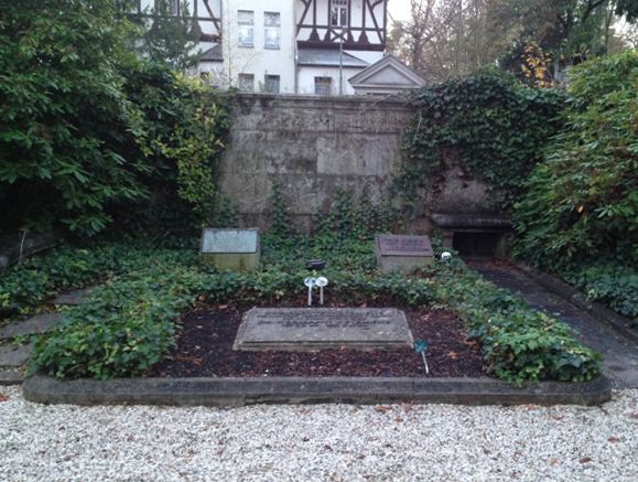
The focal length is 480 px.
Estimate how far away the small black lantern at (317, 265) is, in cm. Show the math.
Edge pixels: (305, 264), (325, 265)
Real size across the view ≈ 22.2 cm
Apparent size = √((325 − 305)² + (265 − 264)²) = 20 px
Depth = focal length × real size / apparent size = 480 × 22.2 / 20 = 532.8 cm
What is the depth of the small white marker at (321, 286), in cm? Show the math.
Edge pixels: (325, 277), (319, 304)
Real size across the view ≈ 24.8 cm
Apparent size = √((325 − 319)² + (304 − 277)²) = 28 px
Depth = focal length × real size / apparent size = 480 × 24.8 / 28 = 425.1 cm
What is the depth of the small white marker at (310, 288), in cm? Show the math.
Edge pixels: (310, 276), (310, 306)
Real size across the view ≈ 27.7 cm
Apparent size = 306 − 276 = 30 px
Depth = focal length × real size / apparent size = 480 × 27.7 / 30 = 443.2 cm
